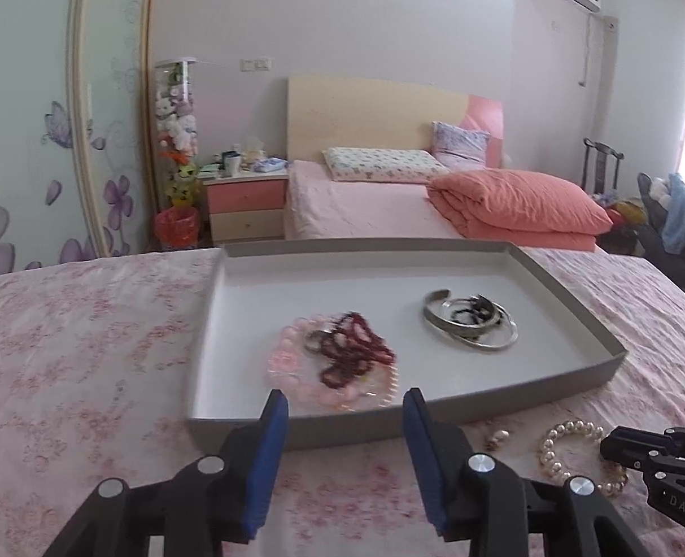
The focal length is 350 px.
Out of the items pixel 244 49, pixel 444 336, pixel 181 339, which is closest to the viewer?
pixel 181 339

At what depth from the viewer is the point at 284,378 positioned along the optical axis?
213 millimetres

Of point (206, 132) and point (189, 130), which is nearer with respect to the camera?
point (189, 130)

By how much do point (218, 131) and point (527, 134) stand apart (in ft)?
7.392

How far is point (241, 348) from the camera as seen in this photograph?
24.7 cm

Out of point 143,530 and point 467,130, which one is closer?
point 143,530

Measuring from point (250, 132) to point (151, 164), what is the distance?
65.6cm

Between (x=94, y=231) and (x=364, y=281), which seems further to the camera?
(x=94, y=231)

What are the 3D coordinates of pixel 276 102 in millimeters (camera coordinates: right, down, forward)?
(-404, -1095, 1927)

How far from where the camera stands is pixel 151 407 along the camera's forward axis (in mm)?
192

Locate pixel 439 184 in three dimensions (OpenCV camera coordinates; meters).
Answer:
(0.434, -0.430, 1.488)

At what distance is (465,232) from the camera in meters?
1.269

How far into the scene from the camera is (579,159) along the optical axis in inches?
97.42

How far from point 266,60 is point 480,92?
1.456 metres

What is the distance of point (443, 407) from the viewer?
17.7cm

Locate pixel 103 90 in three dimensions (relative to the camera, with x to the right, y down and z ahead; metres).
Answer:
(-1.101, -0.913, 1.156)

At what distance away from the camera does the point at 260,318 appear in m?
0.279

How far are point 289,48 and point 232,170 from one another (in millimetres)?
852

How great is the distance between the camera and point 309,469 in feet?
0.552

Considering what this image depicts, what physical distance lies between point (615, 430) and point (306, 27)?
7.535ft

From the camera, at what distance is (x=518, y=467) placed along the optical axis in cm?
16.6

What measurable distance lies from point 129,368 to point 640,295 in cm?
62.5

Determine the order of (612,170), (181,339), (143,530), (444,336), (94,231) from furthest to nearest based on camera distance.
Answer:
(612,170)
(94,231)
(444,336)
(181,339)
(143,530)
